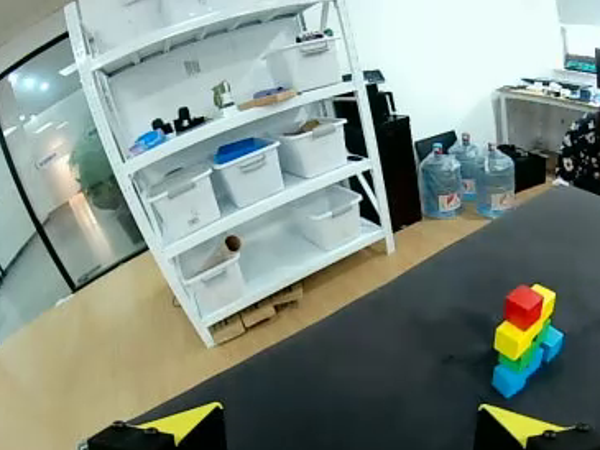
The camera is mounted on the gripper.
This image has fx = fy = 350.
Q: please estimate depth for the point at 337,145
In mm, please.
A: 1609
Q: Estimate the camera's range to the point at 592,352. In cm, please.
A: 29.5
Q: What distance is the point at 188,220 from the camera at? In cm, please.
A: 142.9
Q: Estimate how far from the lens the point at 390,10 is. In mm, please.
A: 1873
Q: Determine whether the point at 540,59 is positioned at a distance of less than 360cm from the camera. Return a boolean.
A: True
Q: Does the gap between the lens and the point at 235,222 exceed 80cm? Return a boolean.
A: True
